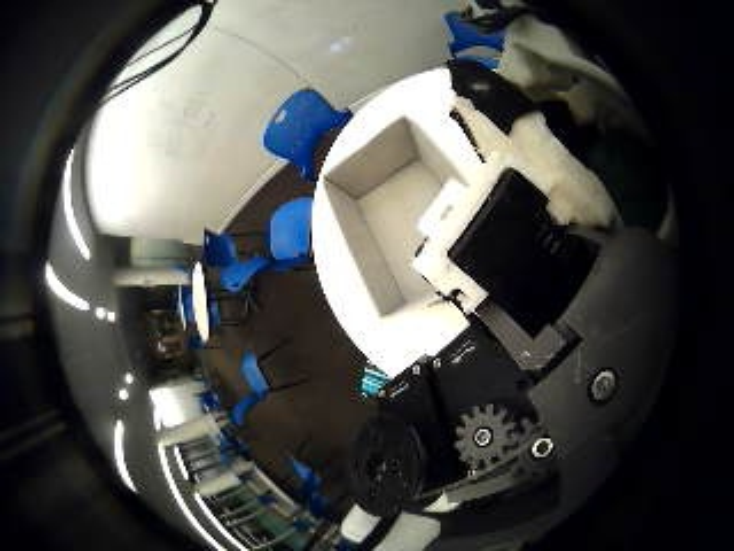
Operator: Give me the range from the camera to the point at (439, 322). No need to be exact.
Robot: around 0.4 metres
Operator: Give me the range from the camera to the point at (216, 249). No need to be exact.
Robot: around 1.4 metres
Operator: Give me the range from the camera to the point at (260, 297). No need to be exact.
Robot: around 2.3 metres
Operator: Give me the range from the camera to the point at (420, 315). No need to be exact.
Robot: around 0.4 metres
Operator: Give me the range from the camera to the point at (299, 182). No need to be exact.
Robot: around 2.0 metres
Operator: Give me the range from the camera to the point at (326, 145). No need to be exact.
Robot: around 1.7 metres
Operator: How far is the point at (251, 143) from where the picture was taken? No need to be exact.
Robot: around 1.7 metres
